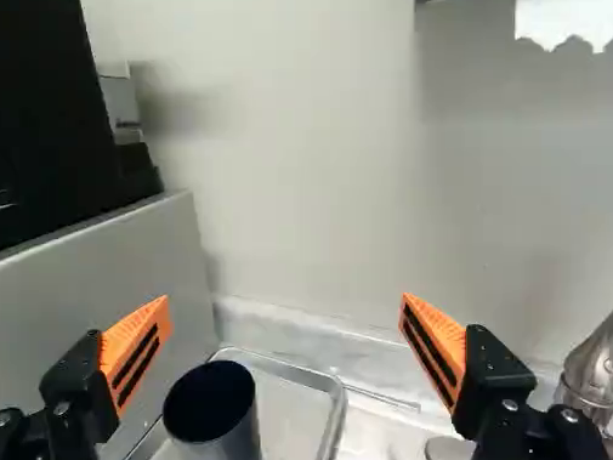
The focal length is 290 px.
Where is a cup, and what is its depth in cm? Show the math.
Position in the image: (228, 456)
Edges: (173, 443), (259, 436)
Size in pixels = √((259 − 173)² + (443 − 436)²) = 86 px
True size ≈ 8.0 cm
Distance from the camera = focal length × true size ÷ size in pixels = 290 × 8.0 ÷ 86 = 27.0 cm
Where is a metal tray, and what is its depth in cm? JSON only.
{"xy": [335, 420], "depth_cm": 40.7}
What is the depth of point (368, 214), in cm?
40.5
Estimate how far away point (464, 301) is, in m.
0.397
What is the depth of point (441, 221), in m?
0.372
